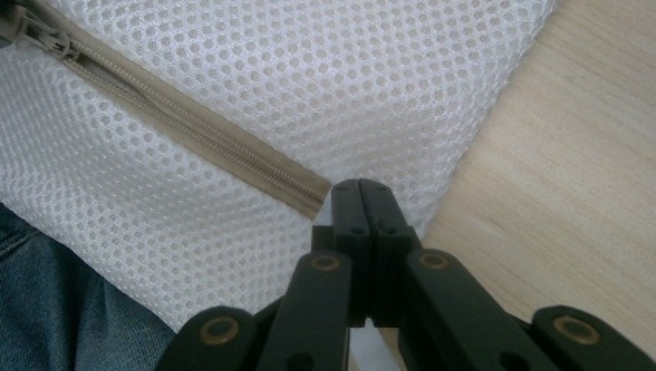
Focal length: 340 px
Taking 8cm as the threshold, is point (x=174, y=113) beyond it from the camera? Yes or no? yes
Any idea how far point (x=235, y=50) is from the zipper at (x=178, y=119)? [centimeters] 3.0cm
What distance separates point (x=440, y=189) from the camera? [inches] 4.1in
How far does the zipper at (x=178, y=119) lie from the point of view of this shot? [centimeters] 11.2cm
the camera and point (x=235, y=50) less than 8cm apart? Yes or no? no
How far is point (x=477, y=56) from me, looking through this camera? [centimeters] 10.3cm
